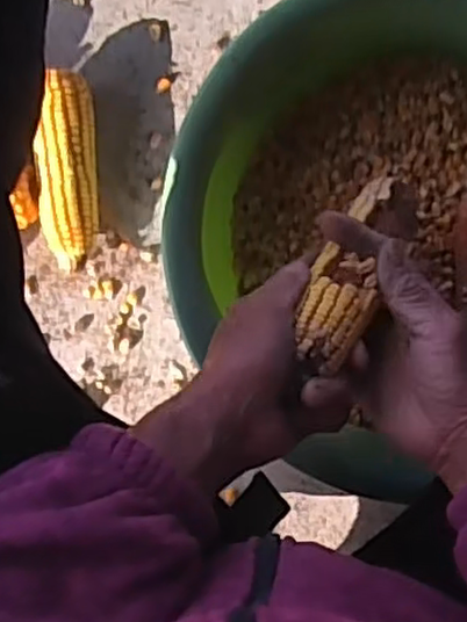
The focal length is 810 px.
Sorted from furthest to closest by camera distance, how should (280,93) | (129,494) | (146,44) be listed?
(146,44)
(280,93)
(129,494)

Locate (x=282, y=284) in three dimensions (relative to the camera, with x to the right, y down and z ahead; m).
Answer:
(0.028, -0.014, 0.447)

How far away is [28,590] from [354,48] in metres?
0.43

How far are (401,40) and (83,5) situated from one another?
25.5cm

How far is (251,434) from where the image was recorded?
0.41 m

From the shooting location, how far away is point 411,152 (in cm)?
58.5

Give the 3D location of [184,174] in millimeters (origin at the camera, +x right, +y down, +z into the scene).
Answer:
(-31, -87, 527)

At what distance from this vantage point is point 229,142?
1.818 ft

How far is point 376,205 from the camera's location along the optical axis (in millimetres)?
508

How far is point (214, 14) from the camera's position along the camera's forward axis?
65.7cm

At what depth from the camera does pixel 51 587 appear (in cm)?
32.8

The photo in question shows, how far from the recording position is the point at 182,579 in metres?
0.34

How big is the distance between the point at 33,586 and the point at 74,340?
355mm

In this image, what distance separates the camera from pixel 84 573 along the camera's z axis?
1.095 feet

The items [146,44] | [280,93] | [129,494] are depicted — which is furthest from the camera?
[146,44]

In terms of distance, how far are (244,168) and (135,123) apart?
112 mm

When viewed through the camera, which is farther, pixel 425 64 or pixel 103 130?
pixel 103 130

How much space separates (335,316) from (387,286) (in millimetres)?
33

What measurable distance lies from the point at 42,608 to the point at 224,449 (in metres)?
0.11

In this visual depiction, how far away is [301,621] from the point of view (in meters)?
0.25

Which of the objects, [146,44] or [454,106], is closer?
[454,106]

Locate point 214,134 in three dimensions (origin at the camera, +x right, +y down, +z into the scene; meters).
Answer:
(-0.011, -0.113, 0.528)

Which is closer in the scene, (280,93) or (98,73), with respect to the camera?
(280,93)
